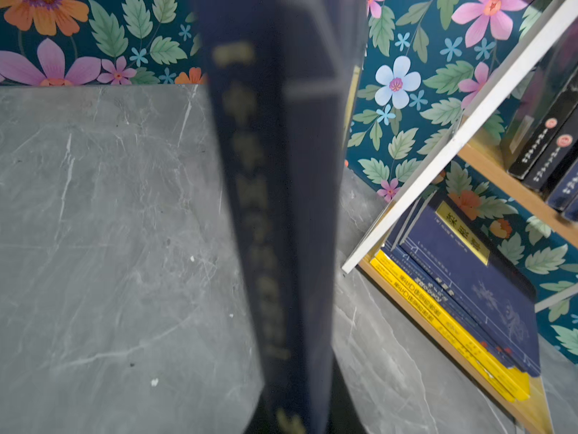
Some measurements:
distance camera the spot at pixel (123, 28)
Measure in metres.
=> 0.418 m.
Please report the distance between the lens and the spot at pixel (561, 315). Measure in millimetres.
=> Close to 456 mm.
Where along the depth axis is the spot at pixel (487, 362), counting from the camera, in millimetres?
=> I'd say 267 mm.
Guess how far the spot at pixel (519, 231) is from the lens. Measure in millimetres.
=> About 447 mm.
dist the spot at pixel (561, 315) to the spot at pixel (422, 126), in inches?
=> roughly 17.5 in
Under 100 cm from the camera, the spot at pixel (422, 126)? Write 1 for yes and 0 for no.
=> 1
